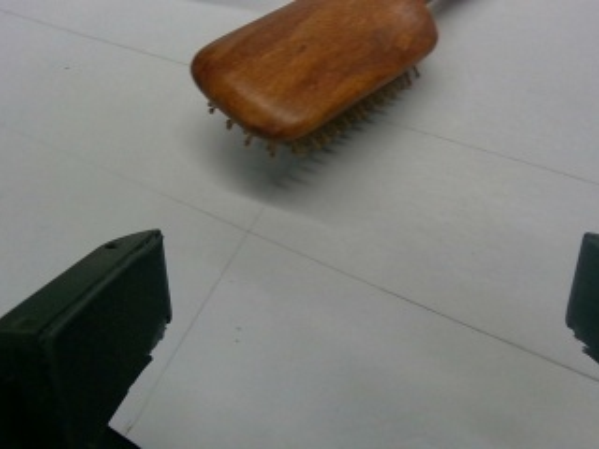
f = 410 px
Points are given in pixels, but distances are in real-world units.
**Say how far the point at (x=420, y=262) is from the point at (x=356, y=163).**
2.6 inches

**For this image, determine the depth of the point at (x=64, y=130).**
11.1 inches

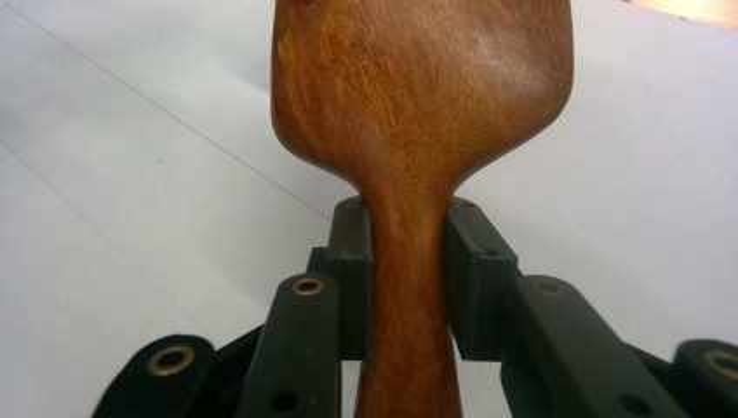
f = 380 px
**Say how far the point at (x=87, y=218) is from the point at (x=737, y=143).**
16.5 inches

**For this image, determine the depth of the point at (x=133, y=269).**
8.9 inches

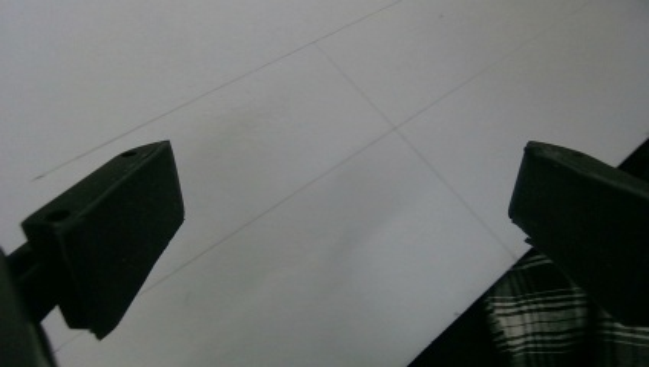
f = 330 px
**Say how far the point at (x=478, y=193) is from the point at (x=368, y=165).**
2.8 inches

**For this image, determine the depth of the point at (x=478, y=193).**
8.1 inches

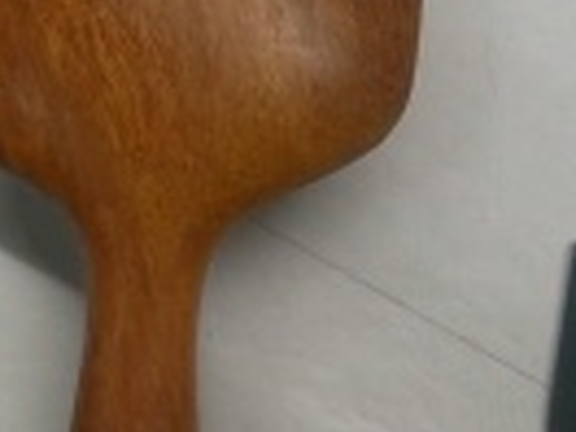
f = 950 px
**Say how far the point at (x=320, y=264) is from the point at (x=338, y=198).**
0.5 inches

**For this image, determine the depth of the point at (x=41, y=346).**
6.6 inches

